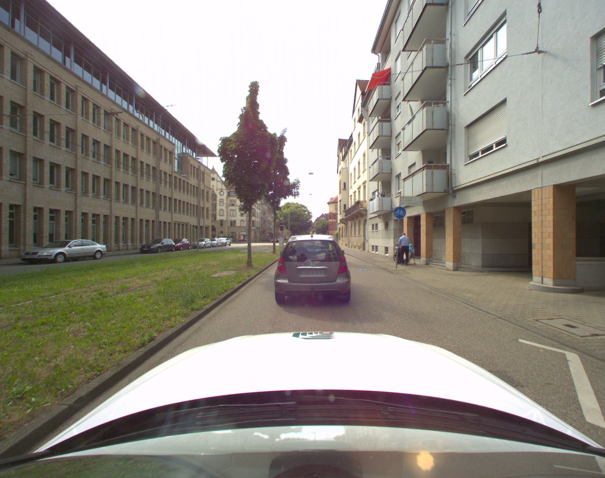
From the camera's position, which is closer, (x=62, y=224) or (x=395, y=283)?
(x=395, y=283)

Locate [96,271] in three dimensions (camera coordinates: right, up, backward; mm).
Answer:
(-8676, -1366, -10934)

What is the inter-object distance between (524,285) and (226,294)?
8.46 metres

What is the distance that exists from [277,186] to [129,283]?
13.1m

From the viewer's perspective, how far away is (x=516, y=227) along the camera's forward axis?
1090 cm

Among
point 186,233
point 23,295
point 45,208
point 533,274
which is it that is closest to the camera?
point 23,295

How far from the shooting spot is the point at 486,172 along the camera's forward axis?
883 centimetres

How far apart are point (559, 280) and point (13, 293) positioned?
13.9 metres

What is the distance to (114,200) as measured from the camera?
26.1m

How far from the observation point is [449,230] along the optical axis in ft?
36.7

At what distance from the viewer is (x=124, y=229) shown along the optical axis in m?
28.1

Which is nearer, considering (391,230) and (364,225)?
(391,230)

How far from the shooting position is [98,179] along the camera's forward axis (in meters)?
24.4

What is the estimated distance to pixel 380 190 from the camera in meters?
22.1

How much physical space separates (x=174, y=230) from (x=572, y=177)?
1617 inches

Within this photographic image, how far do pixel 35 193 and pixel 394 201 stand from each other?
26.1 m

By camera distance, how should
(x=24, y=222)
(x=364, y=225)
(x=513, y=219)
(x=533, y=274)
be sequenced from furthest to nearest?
(x=364, y=225)
(x=24, y=222)
(x=513, y=219)
(x=533, y=274)

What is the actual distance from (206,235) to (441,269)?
4653 cm

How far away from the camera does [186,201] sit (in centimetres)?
4119

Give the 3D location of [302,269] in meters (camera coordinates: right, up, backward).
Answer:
(0.01, -0.66, -5.57)

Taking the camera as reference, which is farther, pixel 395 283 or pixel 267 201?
pixel 267 201

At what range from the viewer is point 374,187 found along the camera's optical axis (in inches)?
944

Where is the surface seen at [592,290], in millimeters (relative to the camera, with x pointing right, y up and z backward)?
(7321, -1286, -6176)
